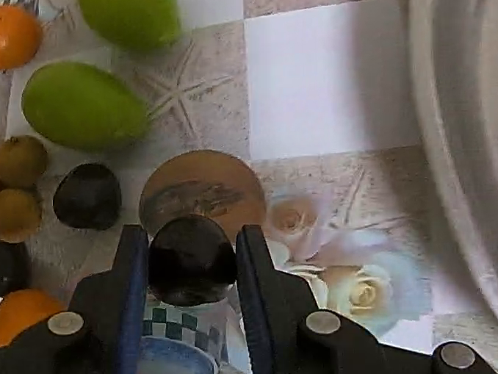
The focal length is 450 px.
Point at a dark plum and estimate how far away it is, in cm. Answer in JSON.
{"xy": [191, 259], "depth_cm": 11.8}
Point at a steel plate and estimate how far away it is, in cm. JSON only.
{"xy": [468, 133], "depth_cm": 13.7}
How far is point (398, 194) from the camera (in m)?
0.147
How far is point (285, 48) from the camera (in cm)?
18.0
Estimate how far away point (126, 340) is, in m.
0.076
